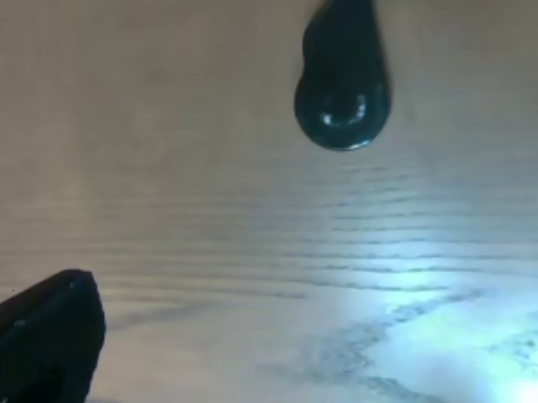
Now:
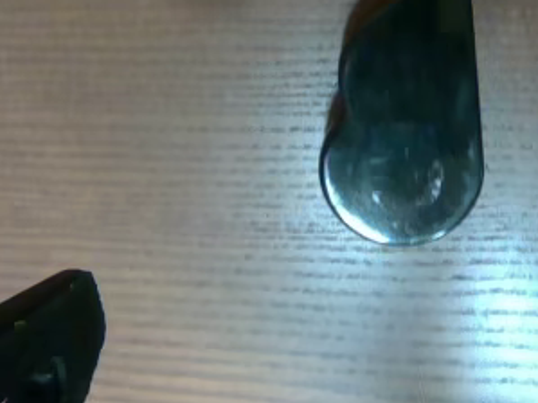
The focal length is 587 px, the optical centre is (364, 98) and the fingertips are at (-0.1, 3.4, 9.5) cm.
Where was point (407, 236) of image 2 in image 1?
[347, 144]
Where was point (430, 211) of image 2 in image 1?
[360, 126]
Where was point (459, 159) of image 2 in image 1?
[373, 91]
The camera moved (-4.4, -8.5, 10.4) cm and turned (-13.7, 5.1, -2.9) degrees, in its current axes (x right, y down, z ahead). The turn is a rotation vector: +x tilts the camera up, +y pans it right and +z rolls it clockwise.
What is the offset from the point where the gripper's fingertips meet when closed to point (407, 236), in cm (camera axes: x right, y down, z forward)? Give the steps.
Same point in image 1: (347, 144)
Lens distortion: small
Corrected for the turn = (347, 144) rotated by (13.7, -5.1, 2.9) degrees = (295, 0)
Shift in y = 0 - 236 = -236 px
Pixels from centre = 0 - 98 = -98 px
Depth = (focal length * move down - pixels from centre * move ahead) / shift = (587 * (-8.5) - (-98) * 10.4) / (-236) = (-4989.5 - (-1019.2)) / (-236) = -3970.3 / (-236) = 16.8 cm
Right of the camera = (x - centre x) * depth / focal length = (407 - 364) * 16.8 / 587 = 1.2 cm
Down from the camera = (y - centre y) * depth / focal length = (236 - 98) * 16.8 / 587 = 3.9 cm
Offset = (right, down, depth) - fingertips = (1.2, 3.9, 16.8) - (-0.1, 3.4, 9.5) = (1.3, 0.5, 7.3) cm
Between the fingers? no
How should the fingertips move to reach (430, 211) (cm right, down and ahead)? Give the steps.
Same point in image 1: (360, 126)
Lens distortion: small
Corrected for the turn = (360, 126) rotated by (13.7, -5.1, 2.9) degrees = (309, -18)
Shift in y = -18 - 211 = -229 px
Pixels from centre = -18 - 98 = -116 px
Depth = (focal length * move down - pixels from centre * move ahead) / shift = (587 * (-8.5) - (-116) * 10.4) / (-229) = (-4989.5 - (-1206.4)) / (-229) = -3783.1 / (-229) = 16.5 cm
Right of the camera = (x - centre x) * depth / focal length = (430 - 364) * 16.5 / 587 = 1.9 cm
Down from the camera = (y - centre y) * depth / focal length = (211 - 98) * 16.5 / 587 = 3.2 cm
Offset = (right, down, depth) - fingertips = (1.9, 3.2, 16.5) - (-0.1, 3.4, 9.5) = (2.0, -0.2, 7.0) cm
Between the fingers? no
